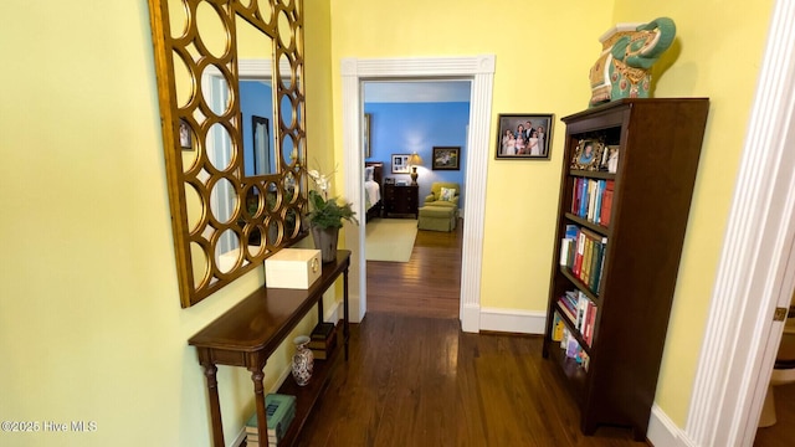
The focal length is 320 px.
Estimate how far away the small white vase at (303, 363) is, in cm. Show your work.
Edge pixels: (305, 335), (300, 386)
True size: about 29.6 cm
Size in pixels = sqrt((305 - 300)^2 + (386 - 335)^2) = 51 px
Depth = focal length * true size / size in pixels = 320 * 29.6 / 51 = 185.7 cm
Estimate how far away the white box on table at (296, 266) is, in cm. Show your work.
Edge pixels: (264, 268), (321, 268)
True size: about 28.7 cm
Size in pixels = 321 - 264 = 57 px
Depth = focal length * true size / size in pixels = 320 * 28.7 / 57 = 161.1 cm
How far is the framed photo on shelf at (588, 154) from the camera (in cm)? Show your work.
Edge pixels: (572, 154), (603, 154)
True size: about 18.1 cm
Size in pixels = 603 - 572 = 31 px
Depth = focal length * true size / size in pixels = 320 * 18.1 / 31 = 186.8 cm
